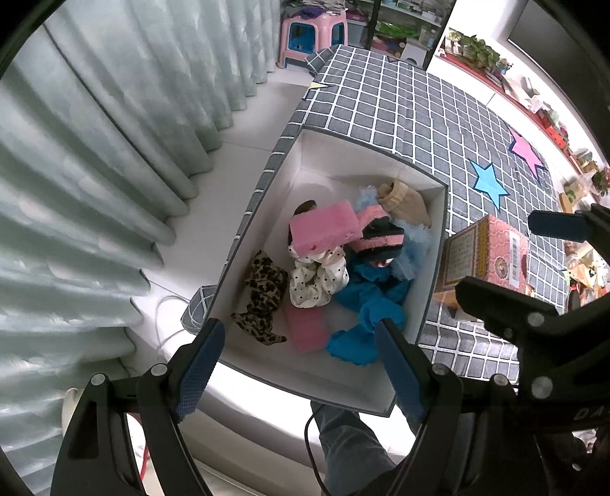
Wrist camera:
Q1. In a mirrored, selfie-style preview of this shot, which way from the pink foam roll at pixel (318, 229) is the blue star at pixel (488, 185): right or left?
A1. left

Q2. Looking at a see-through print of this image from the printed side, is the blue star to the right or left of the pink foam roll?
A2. right

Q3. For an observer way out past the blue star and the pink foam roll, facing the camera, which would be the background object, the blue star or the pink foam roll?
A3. the pink foam roll

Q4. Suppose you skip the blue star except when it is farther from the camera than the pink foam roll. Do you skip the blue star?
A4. no

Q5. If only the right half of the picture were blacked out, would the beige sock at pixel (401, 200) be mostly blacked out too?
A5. yes

